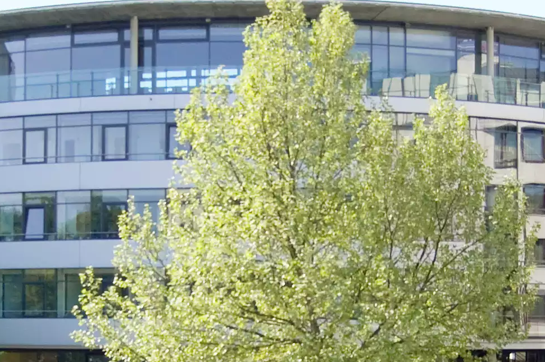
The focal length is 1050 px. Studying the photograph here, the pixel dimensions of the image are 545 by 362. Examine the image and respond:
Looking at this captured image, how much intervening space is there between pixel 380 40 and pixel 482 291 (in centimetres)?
1999

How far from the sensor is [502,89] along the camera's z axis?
141 feet

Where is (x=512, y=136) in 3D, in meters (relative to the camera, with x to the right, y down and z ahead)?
(9.63, -1.75, 43.06)

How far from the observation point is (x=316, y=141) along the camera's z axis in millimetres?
26330

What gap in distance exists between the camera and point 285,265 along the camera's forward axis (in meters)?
24.8

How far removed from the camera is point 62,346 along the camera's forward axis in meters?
41.3

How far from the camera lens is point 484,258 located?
89.4 feet

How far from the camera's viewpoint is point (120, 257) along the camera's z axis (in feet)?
89.1

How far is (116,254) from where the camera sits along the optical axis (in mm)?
27770

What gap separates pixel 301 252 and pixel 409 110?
17.7 metres

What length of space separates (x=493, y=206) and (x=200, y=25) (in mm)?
18221

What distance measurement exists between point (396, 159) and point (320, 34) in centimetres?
378

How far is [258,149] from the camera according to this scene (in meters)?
26.3

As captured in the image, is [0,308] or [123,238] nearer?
[123,238]

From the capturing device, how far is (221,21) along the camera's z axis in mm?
43550

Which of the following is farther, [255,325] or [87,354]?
[87,354]

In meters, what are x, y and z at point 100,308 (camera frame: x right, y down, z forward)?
(-4.50, 3.35, 27.34)

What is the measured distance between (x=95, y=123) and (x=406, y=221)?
60.3 ft

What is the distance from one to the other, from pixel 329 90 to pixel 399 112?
592 inches

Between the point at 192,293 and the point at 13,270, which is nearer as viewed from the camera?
the point at 192,293

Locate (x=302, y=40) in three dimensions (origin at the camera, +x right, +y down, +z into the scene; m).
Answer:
(0.76, -3.60, 27.53)
